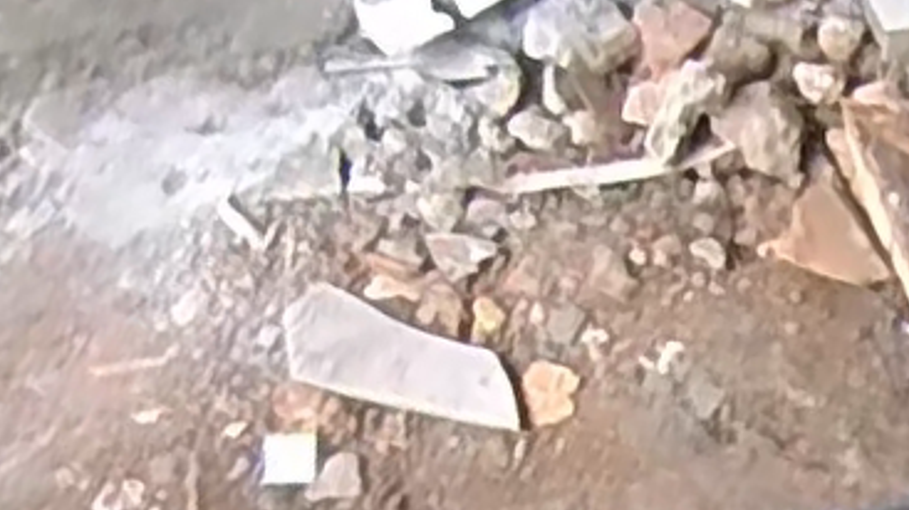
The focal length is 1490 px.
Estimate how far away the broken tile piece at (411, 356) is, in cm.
70.8
